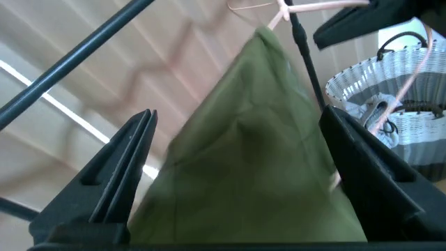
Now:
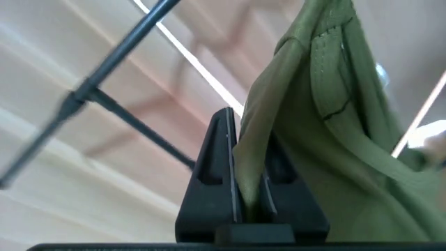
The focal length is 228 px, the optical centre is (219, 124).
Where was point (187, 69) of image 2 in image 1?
[76, 133]
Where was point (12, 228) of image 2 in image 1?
out of view
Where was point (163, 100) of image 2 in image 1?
[53, 166]
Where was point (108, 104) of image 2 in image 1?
out of view
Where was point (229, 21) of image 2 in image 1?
[121, 82]
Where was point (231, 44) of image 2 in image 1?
[126, 101]
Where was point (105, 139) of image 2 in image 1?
out of view
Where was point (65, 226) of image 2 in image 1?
out of view
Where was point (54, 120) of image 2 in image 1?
out of view
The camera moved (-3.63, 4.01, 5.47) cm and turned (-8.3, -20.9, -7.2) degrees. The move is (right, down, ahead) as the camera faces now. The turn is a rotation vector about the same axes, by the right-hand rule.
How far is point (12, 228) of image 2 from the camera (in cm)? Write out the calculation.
In image 1: out of view, so can't triangulate
Depth ≈ 68.1 cm
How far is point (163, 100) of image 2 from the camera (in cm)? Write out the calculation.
In image 1: (53, 166)
Lens distortion: small
With the camera's turn undone = (53, 166) rotated by (8.3, 20.9, 7.2) degrees = (157, 115)
Parallax in y = 115 - 100 = 15 px
Pixels from centre = 115 - 124 = -9 px
Depth = (focal length · move down - pixels from centre · move ahead) / parallax = (228 · 4.01 - (-9) · 5.47) / 15 = (914.28 - (-49.23)) / 15 = 963.51 / 15 = 64.2 cm
